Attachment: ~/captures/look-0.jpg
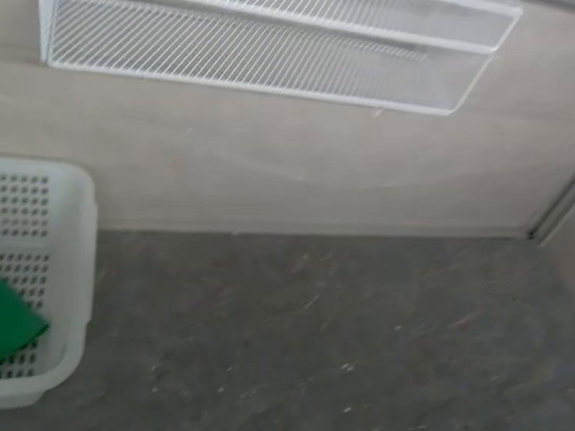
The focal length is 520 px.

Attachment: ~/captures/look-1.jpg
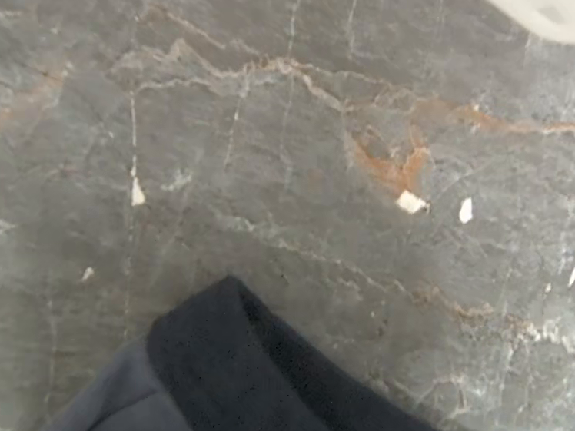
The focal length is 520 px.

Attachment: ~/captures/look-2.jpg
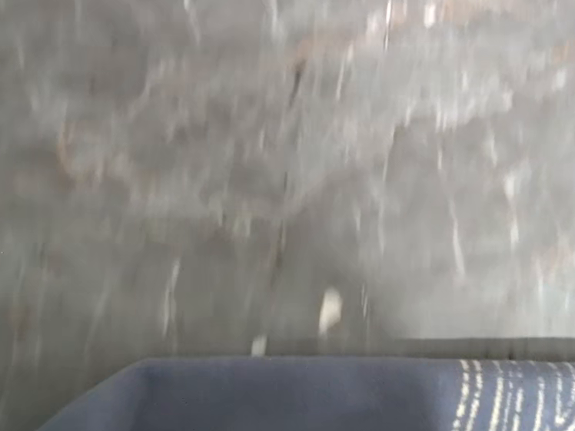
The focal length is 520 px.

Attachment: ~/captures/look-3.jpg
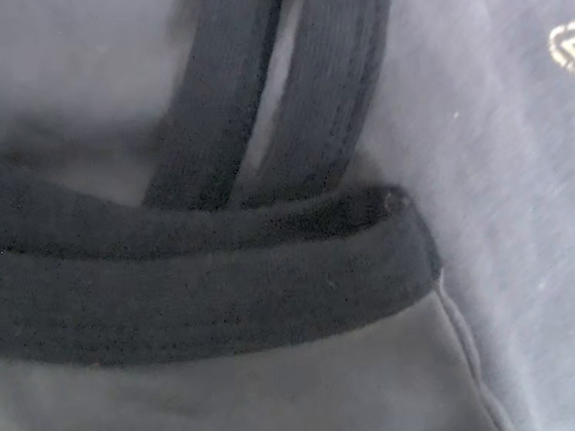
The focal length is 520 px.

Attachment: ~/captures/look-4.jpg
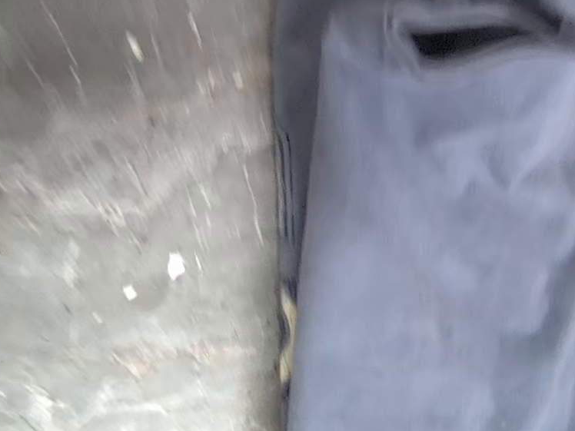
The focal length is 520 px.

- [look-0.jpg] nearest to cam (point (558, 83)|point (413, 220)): Point (558, 83)
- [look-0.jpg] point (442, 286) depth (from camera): 83.3cm
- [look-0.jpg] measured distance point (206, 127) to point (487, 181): 50.3cm
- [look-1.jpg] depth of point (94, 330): 10.1cm
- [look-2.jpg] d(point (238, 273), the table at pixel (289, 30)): 4.9cm
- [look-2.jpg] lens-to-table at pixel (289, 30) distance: 10.9cm
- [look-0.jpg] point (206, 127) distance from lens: 67.7cm
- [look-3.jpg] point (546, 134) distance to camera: 10.7cm
